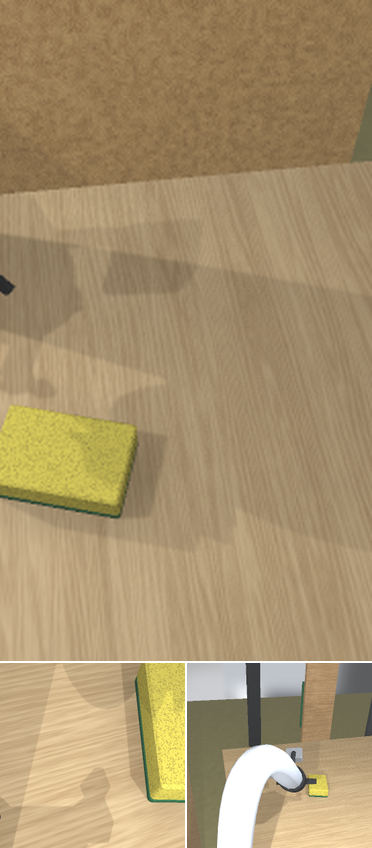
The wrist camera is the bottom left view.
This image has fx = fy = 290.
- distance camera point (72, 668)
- Maybe 241 millimeters.
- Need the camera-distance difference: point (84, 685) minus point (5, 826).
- Point (84, 685) sits 53 millimeters further back.
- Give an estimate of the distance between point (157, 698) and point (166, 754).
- roughly 43 millimeters
